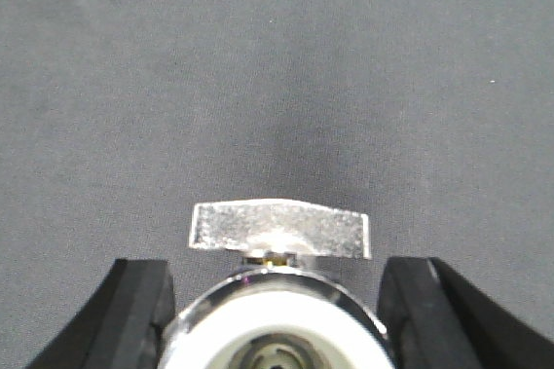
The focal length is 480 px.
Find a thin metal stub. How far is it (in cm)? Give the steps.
Location: (260, 228)
Opposite edges: (191, 228), (368, 228)
Size in pixels = 368 - 191 = 177 px
Physical size ≈ 5.1 cm
Distance from the camera = focal length * physical size / size in pixels = 480 * 5.1 / 177 = 13.8 cm
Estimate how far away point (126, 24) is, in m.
0.500
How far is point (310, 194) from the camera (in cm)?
43.9
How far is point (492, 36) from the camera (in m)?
0.519
